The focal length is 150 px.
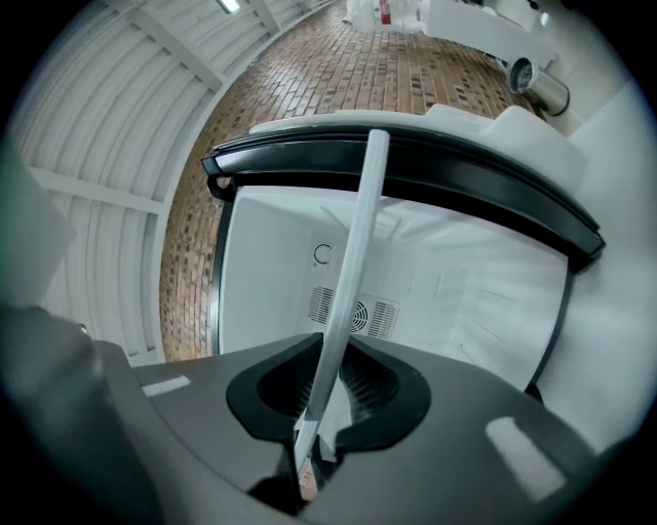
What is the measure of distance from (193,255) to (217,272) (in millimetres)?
816

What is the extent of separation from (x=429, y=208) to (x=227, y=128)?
126.2 cm

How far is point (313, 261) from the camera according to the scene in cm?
35.8

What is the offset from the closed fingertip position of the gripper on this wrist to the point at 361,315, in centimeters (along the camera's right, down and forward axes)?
(7.6, 6.9, 21.4)

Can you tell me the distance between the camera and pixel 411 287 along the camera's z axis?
11.89 inches

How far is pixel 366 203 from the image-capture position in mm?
73

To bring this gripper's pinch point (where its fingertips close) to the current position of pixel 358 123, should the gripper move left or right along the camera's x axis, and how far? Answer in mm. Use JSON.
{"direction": "right", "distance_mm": 27}

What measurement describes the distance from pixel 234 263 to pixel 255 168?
118 mm

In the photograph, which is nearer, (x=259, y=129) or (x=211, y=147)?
(x=259, y=129)

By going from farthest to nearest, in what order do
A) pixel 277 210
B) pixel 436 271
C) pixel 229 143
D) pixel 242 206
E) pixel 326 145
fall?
pixel 436 271, pixel 277 210, pixel 242 206, pixel 229 143, pixel 326 145

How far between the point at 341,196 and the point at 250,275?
167 mm

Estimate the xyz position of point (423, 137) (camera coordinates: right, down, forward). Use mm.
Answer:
(60, -78, 76)

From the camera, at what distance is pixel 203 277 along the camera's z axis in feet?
2.205

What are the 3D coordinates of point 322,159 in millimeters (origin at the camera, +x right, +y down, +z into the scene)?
(-5, -74, 103)

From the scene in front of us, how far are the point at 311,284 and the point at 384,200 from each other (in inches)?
10.87

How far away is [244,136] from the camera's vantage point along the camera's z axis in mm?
117

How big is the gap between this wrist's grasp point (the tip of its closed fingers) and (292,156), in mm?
136

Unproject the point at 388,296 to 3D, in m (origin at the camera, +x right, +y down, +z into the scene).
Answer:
(0.125, 0.081, 0.314)

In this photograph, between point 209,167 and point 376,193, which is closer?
point 376,193

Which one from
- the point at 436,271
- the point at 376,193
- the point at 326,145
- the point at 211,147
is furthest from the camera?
the point at 211,147

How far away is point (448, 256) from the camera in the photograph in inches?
11.04

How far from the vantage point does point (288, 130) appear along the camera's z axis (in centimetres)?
10.0

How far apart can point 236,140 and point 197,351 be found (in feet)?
3.748

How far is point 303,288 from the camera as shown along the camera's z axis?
364 mm

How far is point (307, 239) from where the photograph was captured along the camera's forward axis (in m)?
0.350

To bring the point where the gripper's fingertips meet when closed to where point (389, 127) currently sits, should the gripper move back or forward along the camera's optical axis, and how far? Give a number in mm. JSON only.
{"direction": "back", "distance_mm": 26}

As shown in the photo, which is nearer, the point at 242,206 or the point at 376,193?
the point at 376,193
